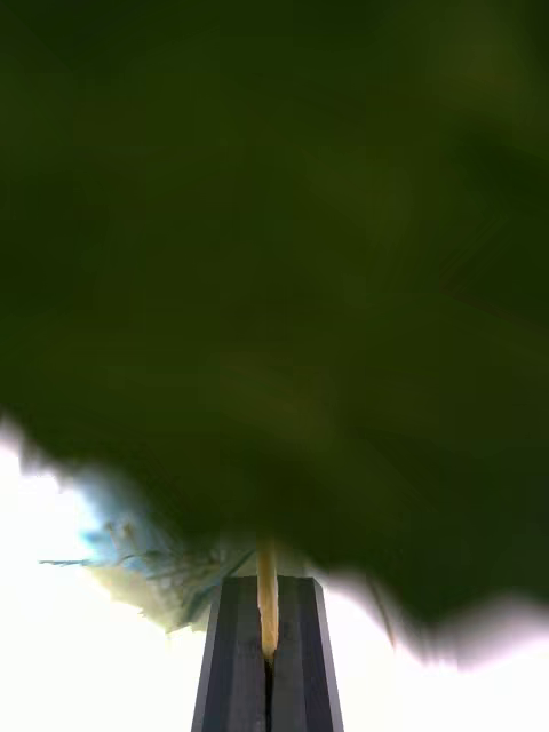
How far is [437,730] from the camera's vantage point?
30.9 centimetres

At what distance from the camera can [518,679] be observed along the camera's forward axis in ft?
1.06

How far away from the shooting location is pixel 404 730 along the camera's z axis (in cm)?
30.8
